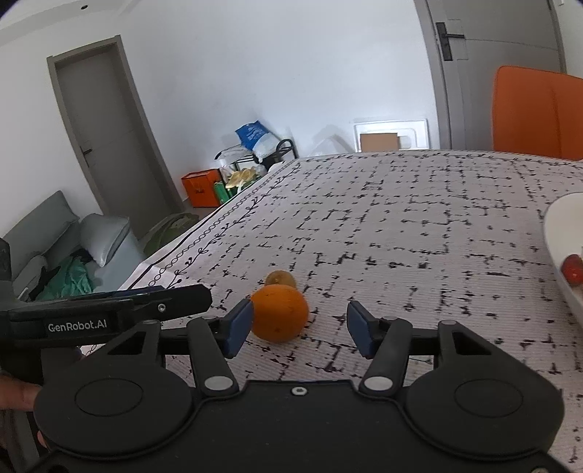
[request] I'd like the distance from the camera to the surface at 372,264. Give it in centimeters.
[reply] 22.3
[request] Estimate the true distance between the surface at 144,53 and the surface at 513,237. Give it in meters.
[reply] 2.872
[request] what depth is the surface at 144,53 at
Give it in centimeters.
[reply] 177.5
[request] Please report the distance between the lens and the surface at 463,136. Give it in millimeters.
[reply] 1295
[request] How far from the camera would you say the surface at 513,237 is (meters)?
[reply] 0.191
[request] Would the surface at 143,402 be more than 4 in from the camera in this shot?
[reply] No
